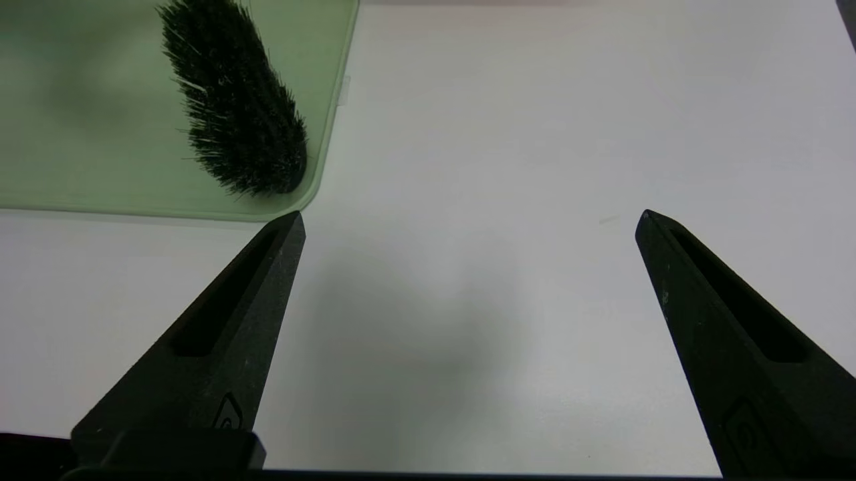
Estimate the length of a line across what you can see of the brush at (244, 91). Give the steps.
Real span ≈ 5.9 cm
Edge pixels: (185, 108), (280, 82)
Span in pixels = √((280 − 185)² + (108 − 82)²) = 98 px
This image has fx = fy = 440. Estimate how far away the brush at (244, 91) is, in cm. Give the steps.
Distance from the camera = focal length × real span / span in pixels = 440 × 5.9 / 98 = 26.5 cm
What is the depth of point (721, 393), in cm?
7.8
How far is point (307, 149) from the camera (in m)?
0.323
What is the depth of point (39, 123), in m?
0.345
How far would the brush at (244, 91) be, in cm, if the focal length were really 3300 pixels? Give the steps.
Distance from the camera = focal length × real span / span in pixels = 3300 × 5.9 / 98 = 198.7 cm
